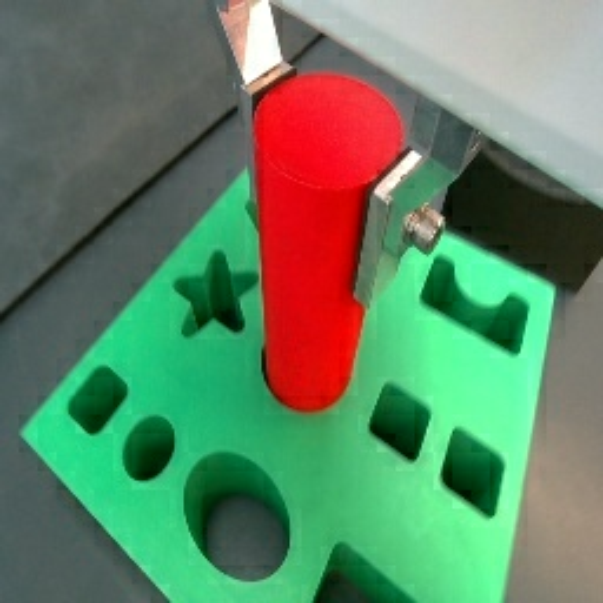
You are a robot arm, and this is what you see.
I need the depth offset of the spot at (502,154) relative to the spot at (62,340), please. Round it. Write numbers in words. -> eight centimetres
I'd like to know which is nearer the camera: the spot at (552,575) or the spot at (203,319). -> the spot at (552,575)
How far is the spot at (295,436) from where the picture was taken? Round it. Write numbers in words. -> nineteen centimetres
